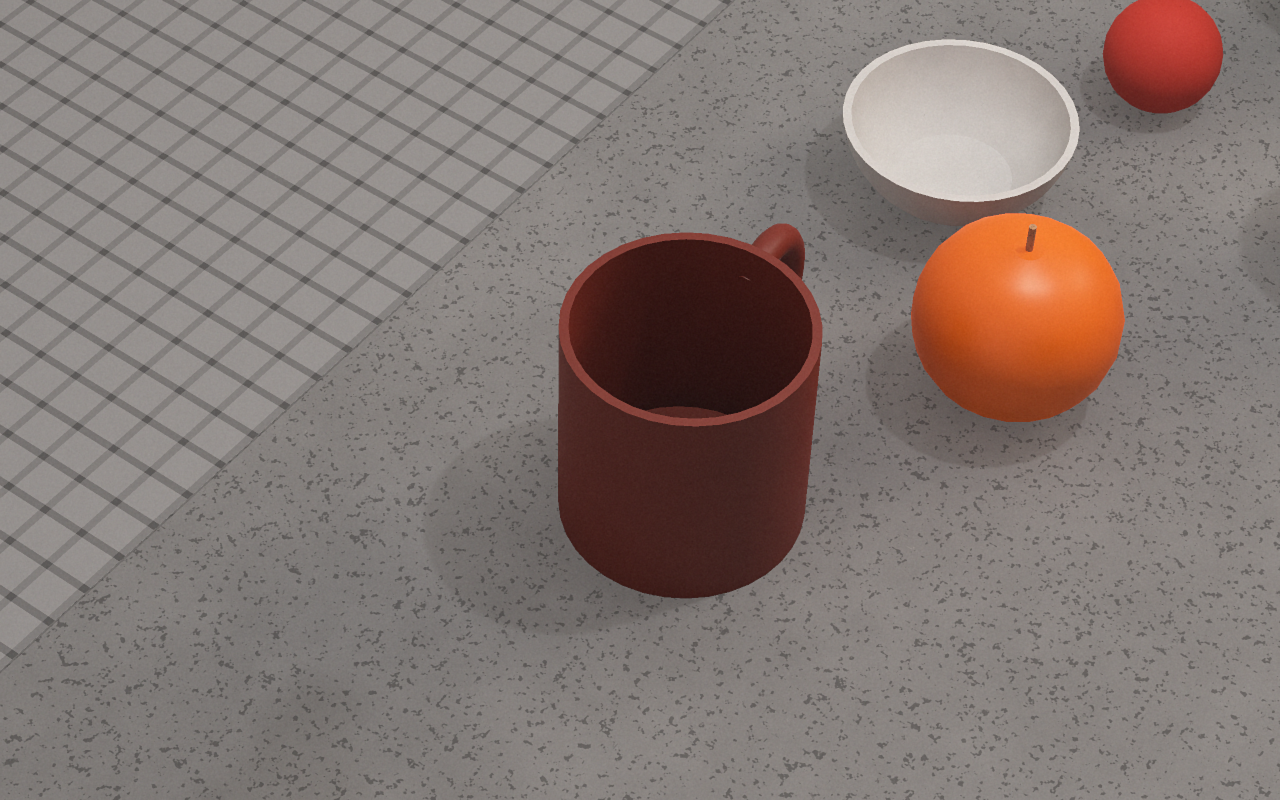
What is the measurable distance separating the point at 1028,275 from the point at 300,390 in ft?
3.348

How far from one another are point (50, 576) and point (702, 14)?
66.5 centimetres

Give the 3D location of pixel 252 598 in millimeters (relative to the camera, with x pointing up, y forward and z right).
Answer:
(-62, 910, -121)

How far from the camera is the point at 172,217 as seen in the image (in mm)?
1985

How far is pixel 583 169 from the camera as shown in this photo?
1.040 metres

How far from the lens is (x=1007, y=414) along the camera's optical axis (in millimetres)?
940

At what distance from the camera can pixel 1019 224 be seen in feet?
3.079

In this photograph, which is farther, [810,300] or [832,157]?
[832,157]

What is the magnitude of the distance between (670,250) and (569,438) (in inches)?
2.65

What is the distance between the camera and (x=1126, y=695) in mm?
892

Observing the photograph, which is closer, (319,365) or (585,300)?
(585,300)

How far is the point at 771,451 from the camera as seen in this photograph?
873 mm

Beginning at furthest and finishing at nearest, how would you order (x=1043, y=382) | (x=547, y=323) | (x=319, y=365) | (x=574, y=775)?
(x=319, y=365) → (x=547, y=323) → (x=1043, y=382) → (x=574, y=775)

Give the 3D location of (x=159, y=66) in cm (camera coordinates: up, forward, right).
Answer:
(23.8, 208.5, -34.3)

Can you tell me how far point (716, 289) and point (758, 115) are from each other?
16.0cm

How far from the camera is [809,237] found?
1.020 meters

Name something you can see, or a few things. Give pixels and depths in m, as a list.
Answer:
- mug (693,362): 0.944 m
- bowl (959,129): 1.050 m

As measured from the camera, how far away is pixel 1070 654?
902 millimetres
